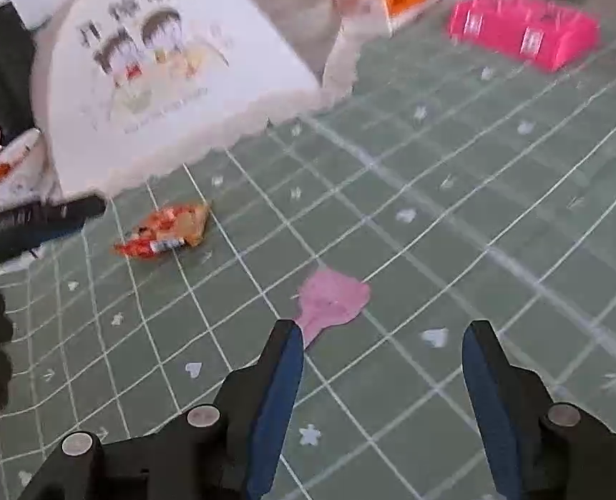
Prompt: Which is closer to the camera if you compare the point at (272, 305) and the point at (375, 480)? Reply in plain English.
Response: The point at (375, 480) is the nearer one.

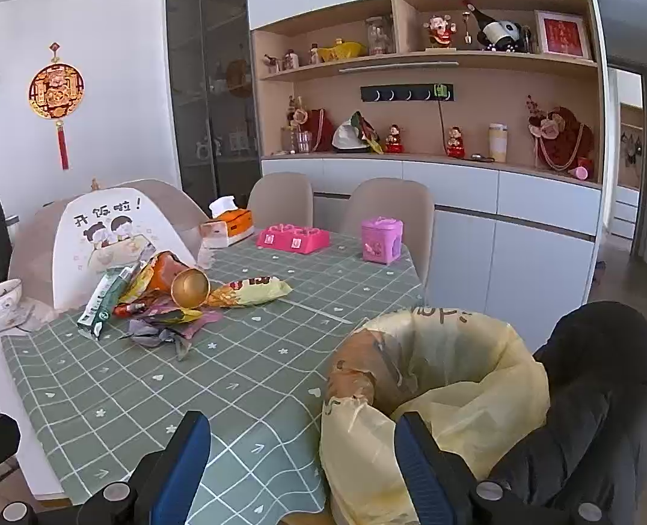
Prompt: Which is closer to the camera if you compare the point at (599, 438) and the point at (264, 82)? Reply in plain English.
Response: The point at (599, 438) is the nearer one.

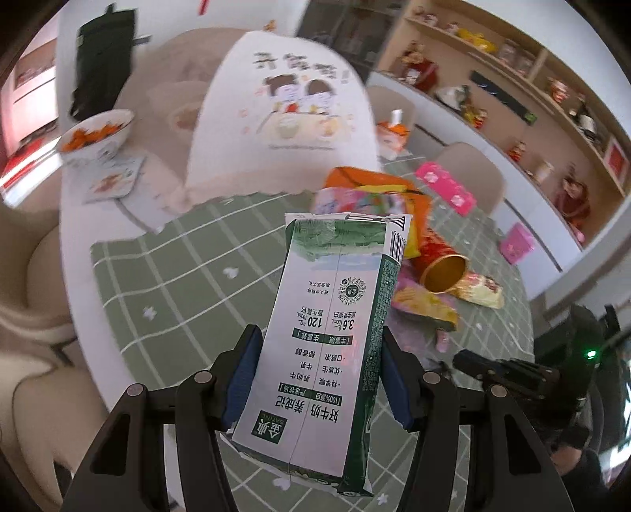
Prompt: Which is closer to the camera if you compare the point at (358, 229) and the point at (239, 93)? Reply in plain English.
Response: The point at (358, 229) is the nearer one.

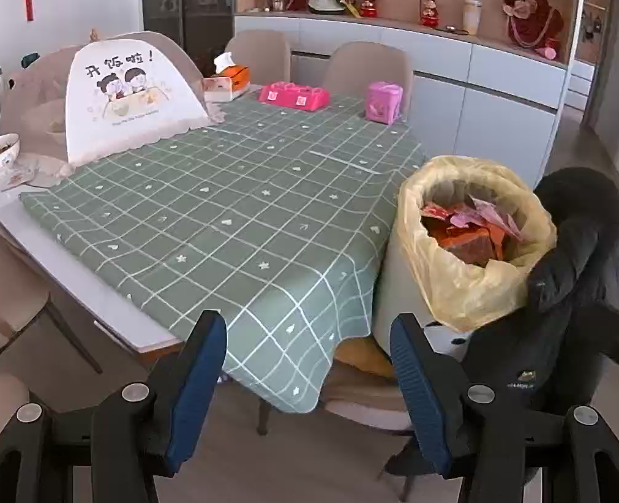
Prompt: Which is closer to the camera if you compare the point at (349, 416) and the point at (184, 320)? Reply in plain English.
Response: The point at (184, 320) is the nearer one.

